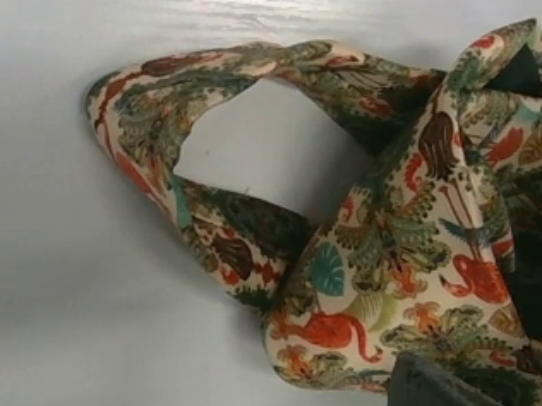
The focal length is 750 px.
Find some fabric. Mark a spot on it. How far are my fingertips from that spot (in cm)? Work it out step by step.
Where the fingertips would meet: pixel (182, 362), depth ~ 14.9 cm
Fabric: pixel (369, 286), depth ~ 20.7 cm
Forward = object depth - fingertip depth = 20.7 - 14.9 = 5.8 cm
Right of the fingertips ~ 5.0 cm
Down from the fingertips ~ -1.4 cm
Total distance = sqrt(forward**2 + right**2 + down**2) = sqrt(5.8**2 + 5.0**2 + (-1.4)**2) = 7.8 cm
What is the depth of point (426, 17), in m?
0.256
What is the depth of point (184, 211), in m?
0.202
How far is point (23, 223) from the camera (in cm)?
19.7
